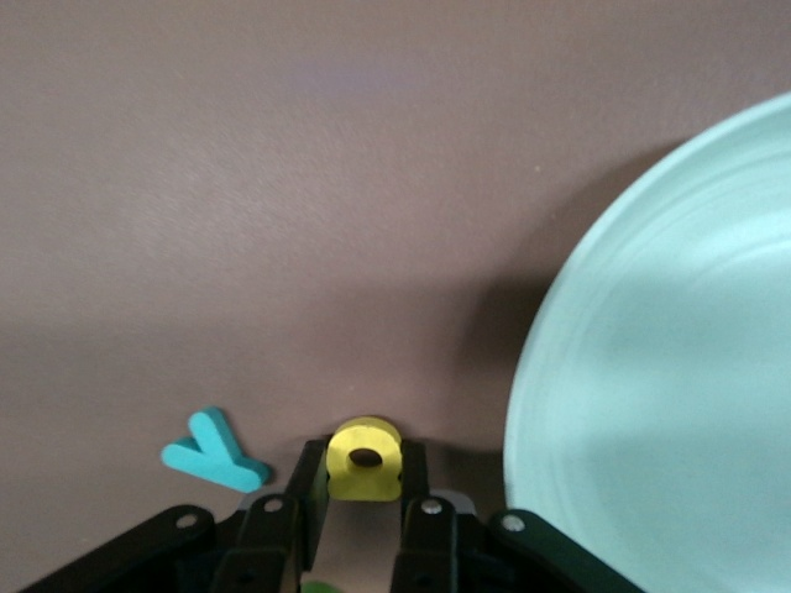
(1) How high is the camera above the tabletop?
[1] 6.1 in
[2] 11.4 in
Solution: 1
